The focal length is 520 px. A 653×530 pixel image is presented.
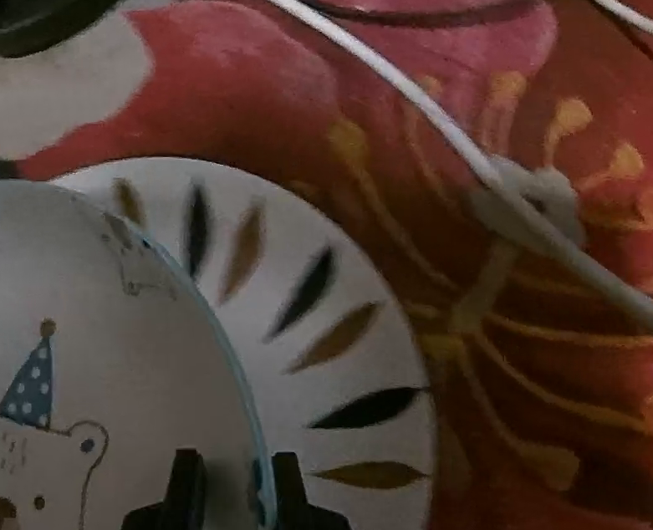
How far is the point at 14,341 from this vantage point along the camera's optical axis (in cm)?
13.3

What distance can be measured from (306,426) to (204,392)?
0.052m

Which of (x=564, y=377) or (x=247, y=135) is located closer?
(x=564, y=377)

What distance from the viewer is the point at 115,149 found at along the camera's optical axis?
0.207 metres

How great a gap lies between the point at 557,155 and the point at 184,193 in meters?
0.149

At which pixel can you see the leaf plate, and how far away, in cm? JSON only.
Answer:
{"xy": [321, 333], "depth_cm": 16.2}

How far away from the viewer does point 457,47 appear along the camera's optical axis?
0.213 meters

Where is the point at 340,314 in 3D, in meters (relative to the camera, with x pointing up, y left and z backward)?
(-0.015, -0.004, -0.160)

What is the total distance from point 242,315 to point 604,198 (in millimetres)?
153

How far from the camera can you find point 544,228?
0.144 metres

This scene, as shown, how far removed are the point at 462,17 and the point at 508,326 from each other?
14.4 cm

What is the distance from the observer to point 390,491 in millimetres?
138

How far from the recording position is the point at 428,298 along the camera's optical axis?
0.179 m

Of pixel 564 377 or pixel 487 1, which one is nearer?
pixel 564 377

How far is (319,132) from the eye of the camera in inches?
7.96

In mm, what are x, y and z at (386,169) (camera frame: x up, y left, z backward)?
(37, -24, -196)

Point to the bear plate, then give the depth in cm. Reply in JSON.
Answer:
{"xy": [3, 400], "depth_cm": 13.0}

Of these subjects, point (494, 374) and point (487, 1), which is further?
point (487, 1)

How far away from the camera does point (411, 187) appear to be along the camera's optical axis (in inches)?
7.61
